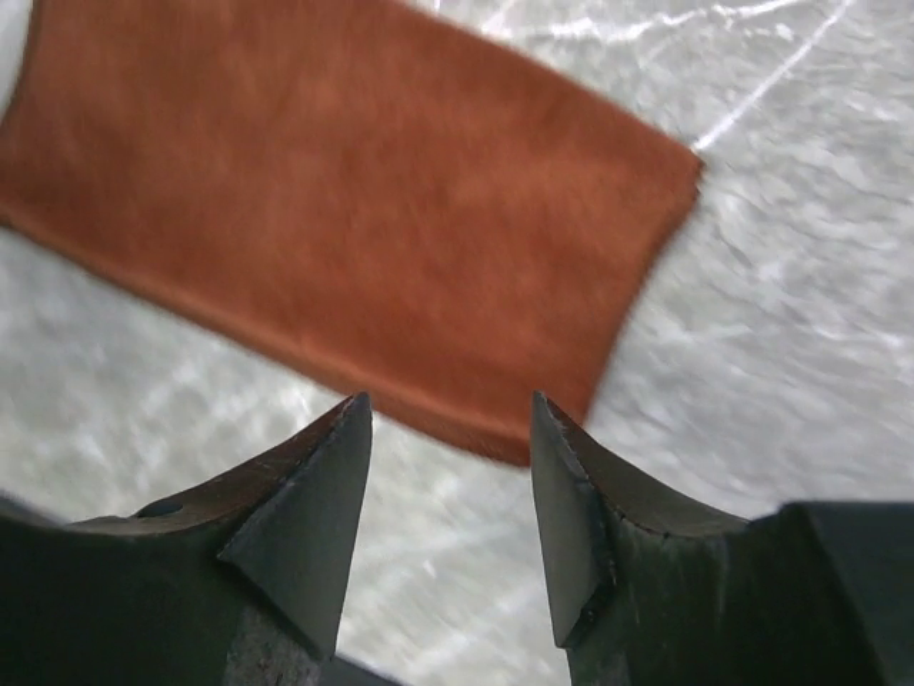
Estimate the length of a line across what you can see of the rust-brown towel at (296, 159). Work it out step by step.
True size ~ 30.3 cm
Edges: (32, 32), (622, 316)
Apparent size = sqrt((622 - 32)**2 + (316 - 32)**2) = 655 px
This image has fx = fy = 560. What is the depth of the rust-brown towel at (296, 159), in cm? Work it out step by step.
Distance from the camera = focal length * true size / apparent size = 560 * 30.3 / 655 = 25.9 cm
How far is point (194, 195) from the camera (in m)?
0.27
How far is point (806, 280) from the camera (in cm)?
26.8
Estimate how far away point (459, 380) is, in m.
0.27
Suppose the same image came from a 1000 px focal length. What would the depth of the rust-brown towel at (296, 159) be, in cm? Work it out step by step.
Distance from the camera = focal length * true size / apparent size = 1000 * 30.3 / 655 = 46.3 cm
